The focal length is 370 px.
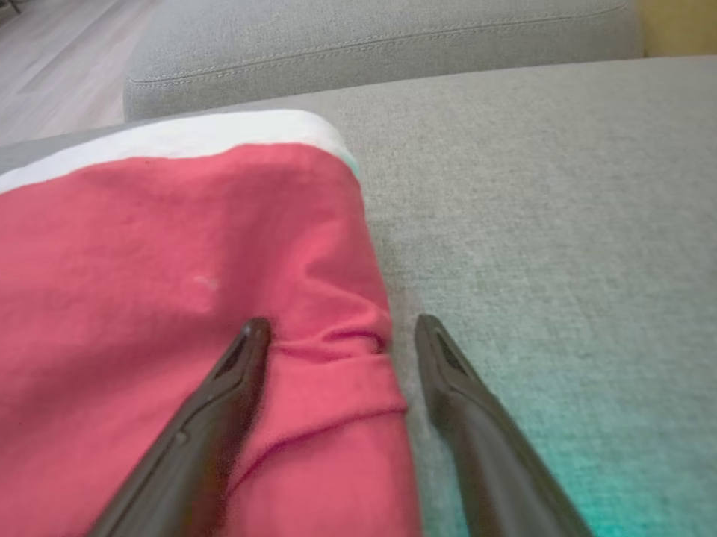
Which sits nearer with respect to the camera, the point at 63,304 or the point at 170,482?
the point at 170,482

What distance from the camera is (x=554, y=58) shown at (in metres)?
0.38

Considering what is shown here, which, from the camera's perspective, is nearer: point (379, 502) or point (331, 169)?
point (379, 502)

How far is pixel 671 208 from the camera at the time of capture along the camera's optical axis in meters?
0.13

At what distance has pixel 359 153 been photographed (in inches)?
6.44

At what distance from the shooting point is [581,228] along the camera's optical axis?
12.5 centimetres

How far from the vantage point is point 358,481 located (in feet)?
0.22

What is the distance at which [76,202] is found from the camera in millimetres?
97

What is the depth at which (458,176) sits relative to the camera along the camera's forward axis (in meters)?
0.15

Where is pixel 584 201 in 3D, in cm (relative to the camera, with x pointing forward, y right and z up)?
(13.3, 7.8, 2.3)

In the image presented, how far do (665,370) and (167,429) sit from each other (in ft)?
0.39

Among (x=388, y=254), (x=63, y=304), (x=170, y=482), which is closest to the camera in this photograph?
(x=170, y=482)

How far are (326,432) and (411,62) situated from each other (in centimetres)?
37.9

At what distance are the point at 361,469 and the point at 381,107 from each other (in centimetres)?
17.2

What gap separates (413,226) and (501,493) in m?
0.09

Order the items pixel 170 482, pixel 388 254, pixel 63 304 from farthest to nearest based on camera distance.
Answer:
1. pixel 388 254
2. pixel 63 304
3. pixel 170 482

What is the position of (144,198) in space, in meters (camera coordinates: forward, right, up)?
(0.097, -0.058, 0.019)

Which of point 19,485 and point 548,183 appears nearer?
point 19,485

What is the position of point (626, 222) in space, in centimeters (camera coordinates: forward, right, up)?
(12.6, 8.8, 1.5)

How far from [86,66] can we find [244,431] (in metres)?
1.79

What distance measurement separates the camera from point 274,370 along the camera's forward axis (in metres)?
0.09

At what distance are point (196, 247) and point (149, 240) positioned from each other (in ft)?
0.04

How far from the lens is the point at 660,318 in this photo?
0.10 metres
